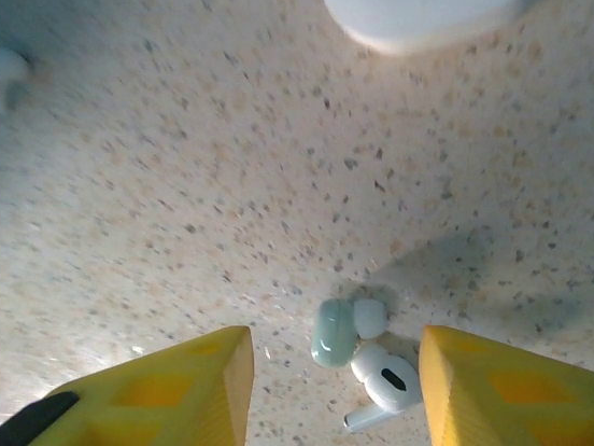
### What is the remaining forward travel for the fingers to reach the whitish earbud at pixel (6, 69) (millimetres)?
about 123 mm

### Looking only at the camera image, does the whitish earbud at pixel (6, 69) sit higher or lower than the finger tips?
higher

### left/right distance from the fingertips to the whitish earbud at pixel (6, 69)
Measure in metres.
0.146 m left

